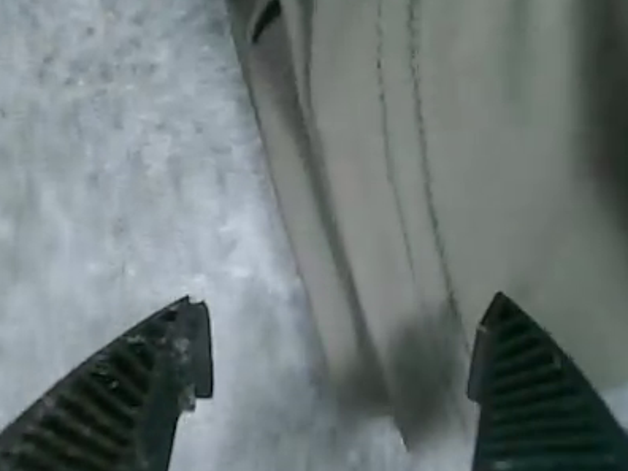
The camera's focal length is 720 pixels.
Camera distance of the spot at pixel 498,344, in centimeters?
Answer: 11.6 centimeters
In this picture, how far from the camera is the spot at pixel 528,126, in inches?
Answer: 5.2 inches
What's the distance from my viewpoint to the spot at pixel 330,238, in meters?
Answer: 0.137 meters
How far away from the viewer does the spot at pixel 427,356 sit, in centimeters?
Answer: 14.9 centimeters
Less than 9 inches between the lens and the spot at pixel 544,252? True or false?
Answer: true
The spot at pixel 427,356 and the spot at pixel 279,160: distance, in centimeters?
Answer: 5.2 centimeters
